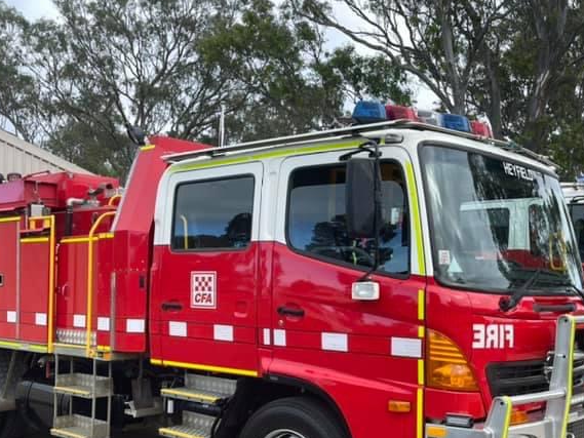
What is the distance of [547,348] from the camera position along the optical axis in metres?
4.44

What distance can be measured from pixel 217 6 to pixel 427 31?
1429cm

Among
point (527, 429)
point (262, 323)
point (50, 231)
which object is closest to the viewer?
point (527, 429)

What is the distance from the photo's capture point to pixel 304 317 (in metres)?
4.69

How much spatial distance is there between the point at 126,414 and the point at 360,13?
12.8 metres

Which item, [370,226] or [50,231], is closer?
[370,226]

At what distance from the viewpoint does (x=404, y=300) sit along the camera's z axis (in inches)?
167

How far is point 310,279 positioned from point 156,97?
26.4 meters

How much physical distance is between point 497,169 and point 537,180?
45 cm

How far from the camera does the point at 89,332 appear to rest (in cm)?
590

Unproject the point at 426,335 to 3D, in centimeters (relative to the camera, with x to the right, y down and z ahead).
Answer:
(74, 65, 416)

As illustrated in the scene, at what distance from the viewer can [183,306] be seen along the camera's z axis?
5.42 m

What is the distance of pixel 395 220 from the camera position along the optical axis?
14.4 ft

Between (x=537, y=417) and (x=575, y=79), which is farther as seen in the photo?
(x=575, y=79)

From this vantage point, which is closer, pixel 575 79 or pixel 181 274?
pixel 181 274

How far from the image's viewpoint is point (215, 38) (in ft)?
57.4

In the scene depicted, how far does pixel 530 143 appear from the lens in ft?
50.7

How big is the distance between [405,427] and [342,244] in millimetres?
1142

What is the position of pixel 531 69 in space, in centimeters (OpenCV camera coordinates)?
(503, -314, 1649)

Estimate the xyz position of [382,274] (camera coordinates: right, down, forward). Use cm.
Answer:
(52, 32, 438)

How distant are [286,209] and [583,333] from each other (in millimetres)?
1999

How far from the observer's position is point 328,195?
4758 millimetres

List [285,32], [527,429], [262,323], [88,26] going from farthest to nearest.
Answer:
[88,26] → [285,32] → [262,323] → [527,429]
